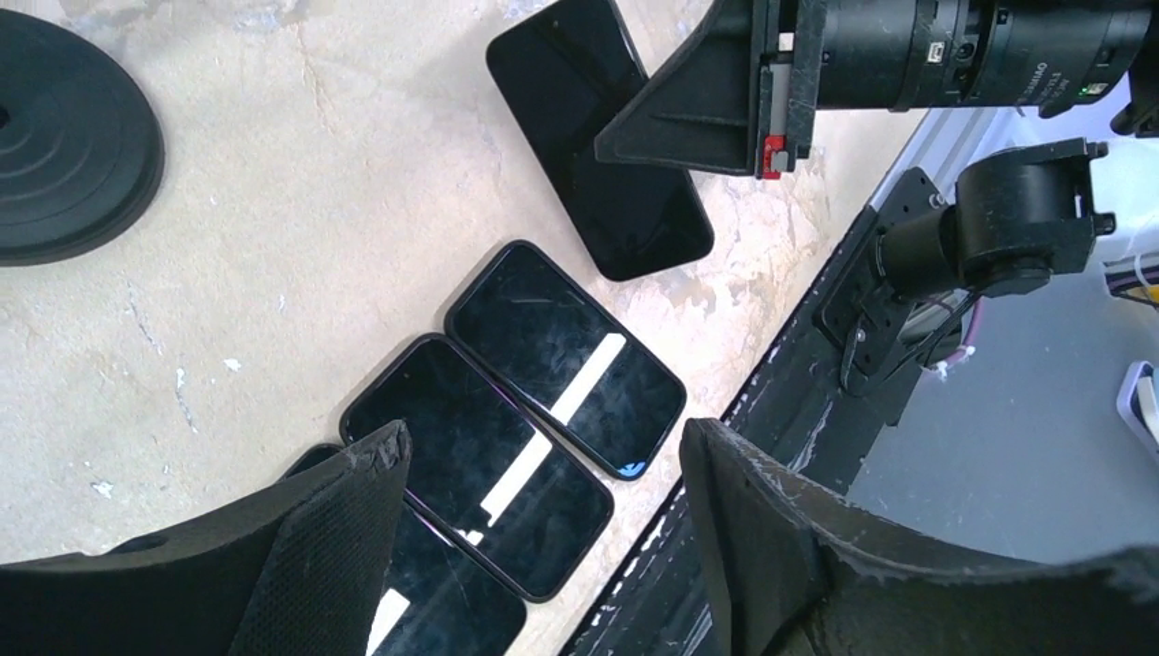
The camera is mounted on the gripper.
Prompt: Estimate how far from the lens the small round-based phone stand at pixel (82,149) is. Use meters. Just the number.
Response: 0.25

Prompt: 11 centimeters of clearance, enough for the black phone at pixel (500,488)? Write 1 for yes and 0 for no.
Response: 1

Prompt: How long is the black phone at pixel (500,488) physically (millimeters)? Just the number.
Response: 149

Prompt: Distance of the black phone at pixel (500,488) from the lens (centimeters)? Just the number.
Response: 32

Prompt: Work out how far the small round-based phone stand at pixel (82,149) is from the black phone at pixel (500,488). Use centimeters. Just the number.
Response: 25

